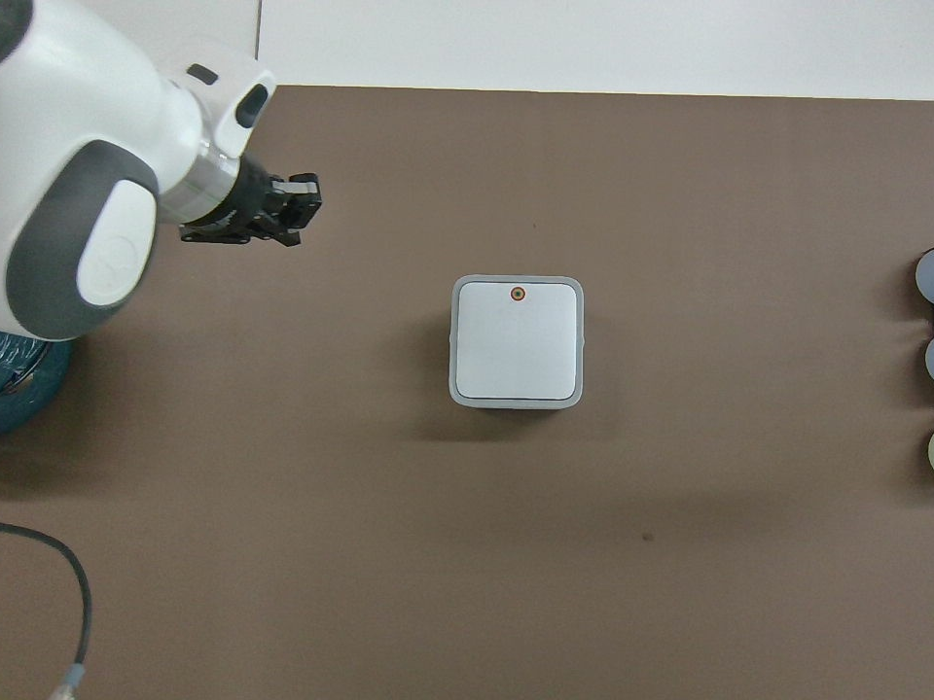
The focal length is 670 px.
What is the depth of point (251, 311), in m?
0.885
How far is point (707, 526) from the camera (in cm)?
85.5
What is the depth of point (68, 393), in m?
0.858
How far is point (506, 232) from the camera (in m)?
0.903
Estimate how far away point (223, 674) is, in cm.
81.4
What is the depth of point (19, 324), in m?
0.344
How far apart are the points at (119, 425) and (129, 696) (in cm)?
33.0
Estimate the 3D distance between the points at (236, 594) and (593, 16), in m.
0.915
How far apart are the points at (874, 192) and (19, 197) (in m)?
0.945
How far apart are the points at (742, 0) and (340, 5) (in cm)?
57.9
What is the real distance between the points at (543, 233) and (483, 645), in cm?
53.4
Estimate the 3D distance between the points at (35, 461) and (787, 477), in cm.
96.4
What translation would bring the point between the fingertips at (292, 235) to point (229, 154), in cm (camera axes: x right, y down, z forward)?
2.8, -2.2, -19.9
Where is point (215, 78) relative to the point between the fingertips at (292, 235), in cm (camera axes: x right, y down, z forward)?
2.3, -7.1, -20.8
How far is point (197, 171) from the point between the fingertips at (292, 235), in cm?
22.3
